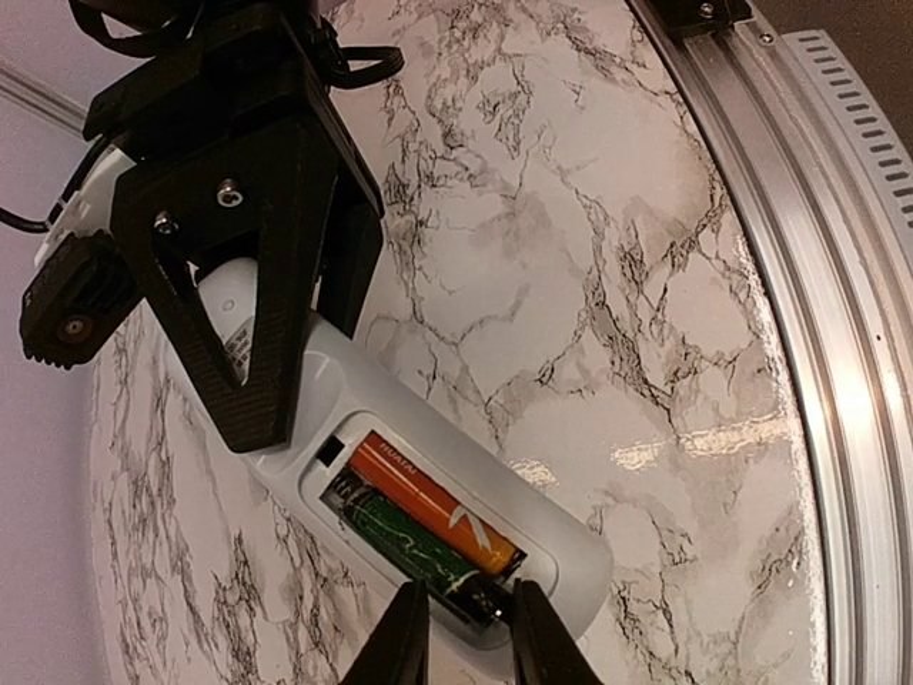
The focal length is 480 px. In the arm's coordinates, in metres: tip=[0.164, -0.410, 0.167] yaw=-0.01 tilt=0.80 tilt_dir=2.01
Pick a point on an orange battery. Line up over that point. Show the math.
Orange battery: at (381, 464)
Spot straight below the gripper: (473, 601)
Offset right in the image ≈ -0.018 m
Offset up in the image ≈ 0.031 m
Image right, in the arm's axes = (cos(yaw), sin(yaw)) = (cos(-0.01), sin(-0.01)) = (1.000, -0.010)
Image up, in the arm's axes = (-sin(yaw), cos(yaw)) = (0.010, 1.000)
Move = offset right × image right + offset up × image up = -0.018 × (1.000, -0.010) + 0.031 × (0.010, 1.000) = (-0.018, 0.031) m
New position = tip + move = (0.164, -0.410) + (-0.018, 0.031) = (0.146, -0.379) m
Distance to move = √((-0.018)² + 0.031²) = 0.036 m
Lined up before moving (within 0.02 m)? 0.036 ≥ 0.02, so no
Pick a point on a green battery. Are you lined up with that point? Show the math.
Green battery: at (388, 528)
Spot straight below the gripper: (473, 601)
Offset right in the image ≈ -0.017 m
Offset up in the image ≈ 0.016 m
Image right, in the arm's axes = (cos(yaw), sin(yaw)) = (cos(-0.01), sin(-0.01)) = (1.000, -0.010)
Image up, in the arm's axes = (-sin(yaw), cos(yaw)) = (0.010, 1.000)
Move = offset right × image right + offset up × image up = -0.017 × (1.000, -0.010) + 0.016 × (0.010, 1.000) = (-0.017, 0.016) m
New position = tip + move = (0.164, -0.410) + (-0.017, 0.016) = (0.147, -0.394) m
Distance to move = √((-0.017)² + 0.016²) = 0.023 m
Lined up (within 0.02 m)? 0.023 ≥ 0.02, so no
